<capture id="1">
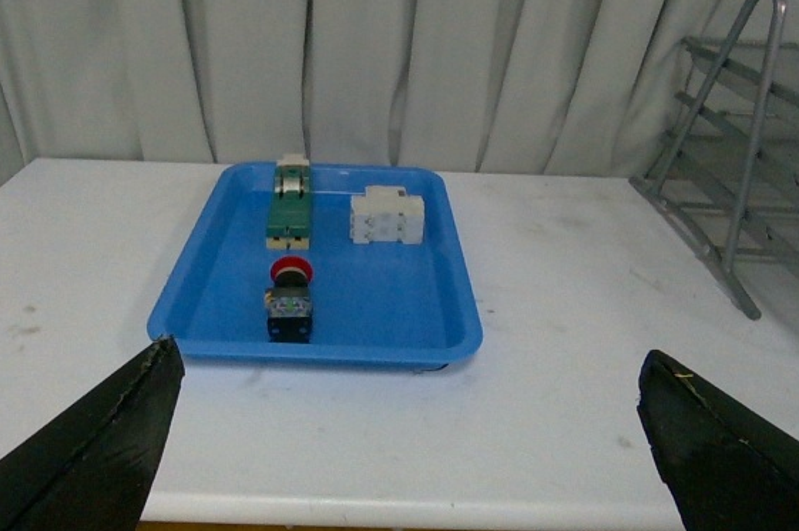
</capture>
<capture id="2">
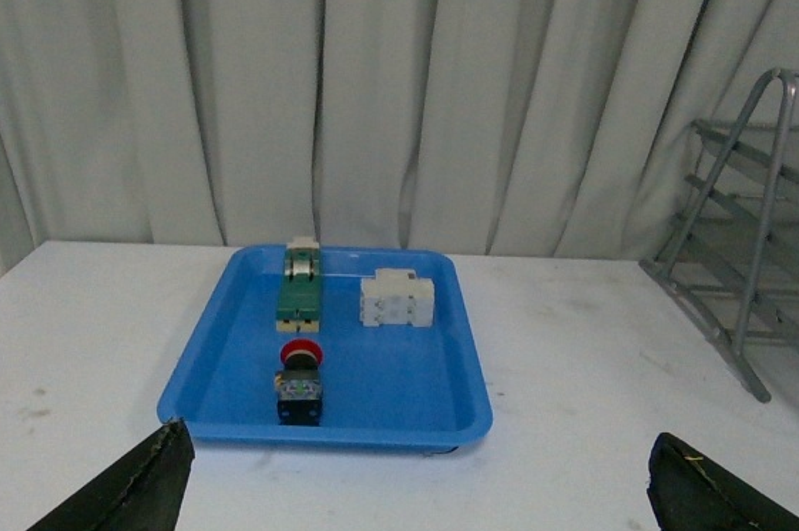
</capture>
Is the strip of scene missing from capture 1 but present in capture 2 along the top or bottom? top
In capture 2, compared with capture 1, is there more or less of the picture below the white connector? less
